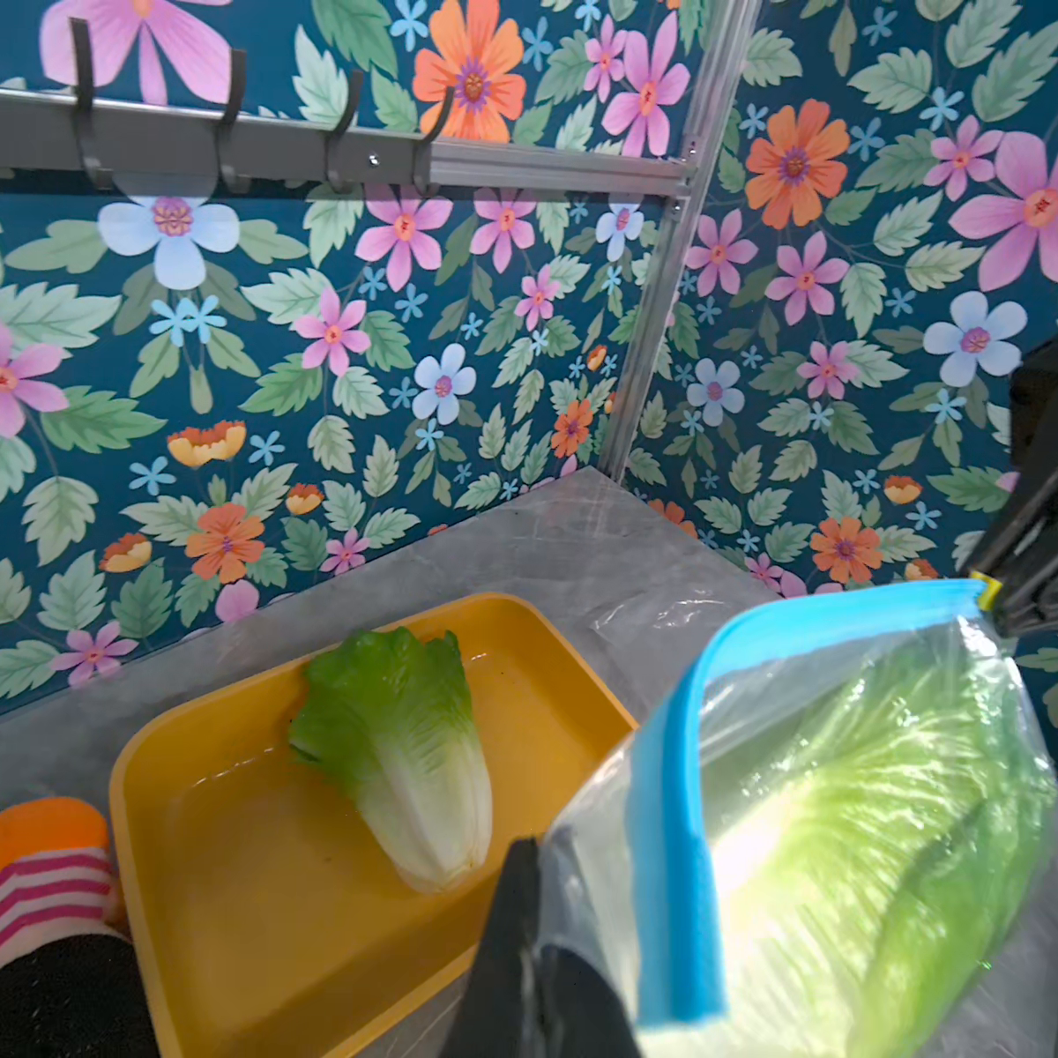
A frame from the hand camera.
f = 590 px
### Suppose a robot must pull the yellow tray near (x=293, y=949), not push it, so it lines up with the image centre. Which side of the yellow tray near (x=293, y=949) should the gripper hold, right or left?
Right.

### In a per-half count of items, which half's total, left or right, does the yellow tray near (x=293, y=949) add to?
Left.

